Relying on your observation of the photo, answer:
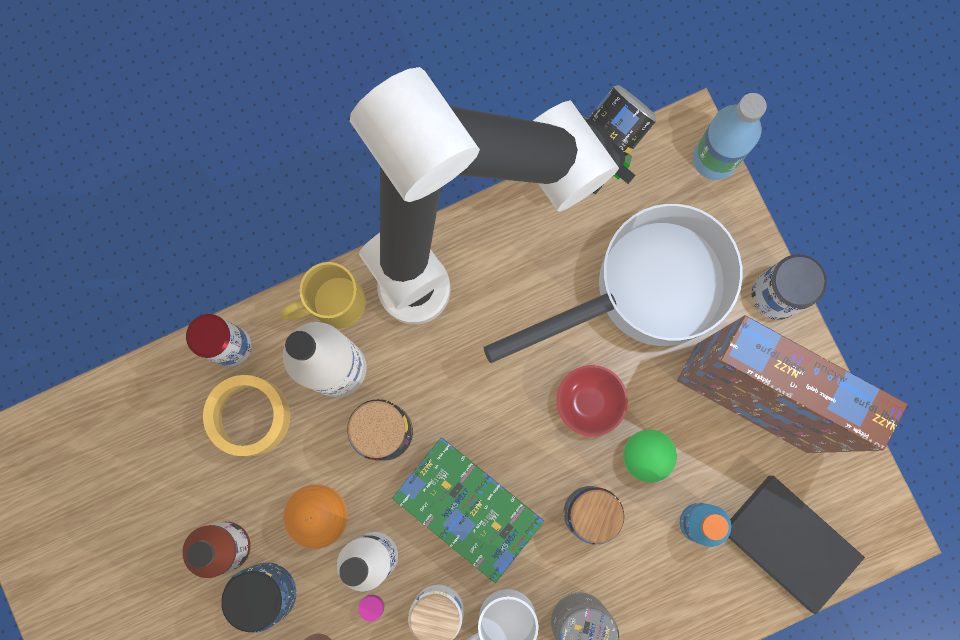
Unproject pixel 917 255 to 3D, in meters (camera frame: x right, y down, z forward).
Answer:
(0.808, -0.119, 2.197)

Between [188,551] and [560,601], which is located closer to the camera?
[188,551]

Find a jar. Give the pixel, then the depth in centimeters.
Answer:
[379,430], 142.1 centimeters

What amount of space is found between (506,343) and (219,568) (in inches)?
17.03

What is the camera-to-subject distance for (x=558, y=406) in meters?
1.506

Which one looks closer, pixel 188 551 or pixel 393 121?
pixel 393 121

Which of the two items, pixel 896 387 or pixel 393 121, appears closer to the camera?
pixel 393 121

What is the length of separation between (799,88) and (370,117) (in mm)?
1528

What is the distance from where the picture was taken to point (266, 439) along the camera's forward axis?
4.873ft

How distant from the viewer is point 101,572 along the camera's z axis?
151.6cm

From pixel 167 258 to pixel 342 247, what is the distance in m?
0.327

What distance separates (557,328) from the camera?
1.438 m

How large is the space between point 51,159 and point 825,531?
61.33 inches

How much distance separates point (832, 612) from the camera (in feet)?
6.961

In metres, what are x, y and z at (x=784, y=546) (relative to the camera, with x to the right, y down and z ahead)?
(0.379, 0.282, 1.481)

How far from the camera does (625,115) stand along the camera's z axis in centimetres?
139.7

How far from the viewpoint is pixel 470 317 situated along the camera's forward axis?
1.549 metres

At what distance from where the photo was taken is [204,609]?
4.949ft
